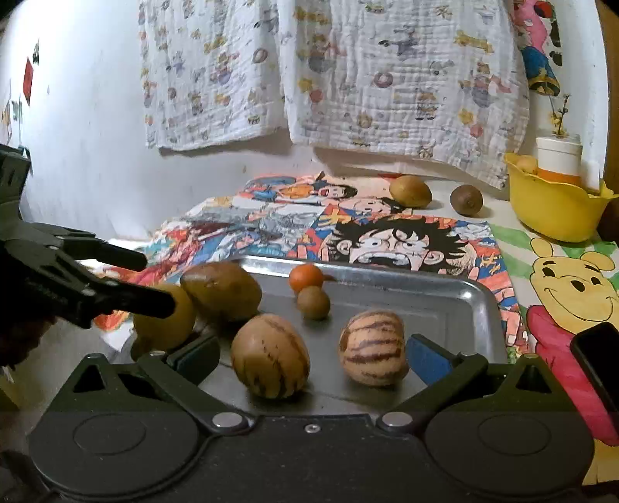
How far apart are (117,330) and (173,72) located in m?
0.70

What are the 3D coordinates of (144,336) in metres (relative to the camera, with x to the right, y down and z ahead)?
(-0.138, 0.057, 0.204)

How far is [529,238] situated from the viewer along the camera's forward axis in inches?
13.64

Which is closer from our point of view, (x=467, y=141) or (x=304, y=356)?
(x=304, y=356)

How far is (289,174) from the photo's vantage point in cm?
65.1

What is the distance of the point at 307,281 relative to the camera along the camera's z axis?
0.901 ft

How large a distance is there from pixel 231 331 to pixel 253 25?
611 mm

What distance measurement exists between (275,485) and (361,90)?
1.878 ft

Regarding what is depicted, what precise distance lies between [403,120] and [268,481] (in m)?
0.56

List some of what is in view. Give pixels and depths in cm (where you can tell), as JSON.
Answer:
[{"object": "printed cloth", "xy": [348, 77], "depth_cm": 45.9}, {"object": "metal tray", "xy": [457, 298], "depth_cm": 25.1}, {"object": "table", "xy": [499, 211], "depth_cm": 43.6}, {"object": "small brown fruit", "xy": [313, 302], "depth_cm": 24.7}, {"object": "yellow bowl", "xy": [553, 209], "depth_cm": 29.6}, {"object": "white cup", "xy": [559, 159]}]

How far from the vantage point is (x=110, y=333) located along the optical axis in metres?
0.24

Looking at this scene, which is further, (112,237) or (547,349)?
(112,237)

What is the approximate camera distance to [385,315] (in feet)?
0.57

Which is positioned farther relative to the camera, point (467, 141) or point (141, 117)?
point (141, 117)

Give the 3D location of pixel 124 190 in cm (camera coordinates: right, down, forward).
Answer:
(-74.8, -30.4, 94.2)

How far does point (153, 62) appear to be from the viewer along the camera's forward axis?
0.58m

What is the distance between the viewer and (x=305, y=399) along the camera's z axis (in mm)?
185

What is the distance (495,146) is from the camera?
1.356 feet
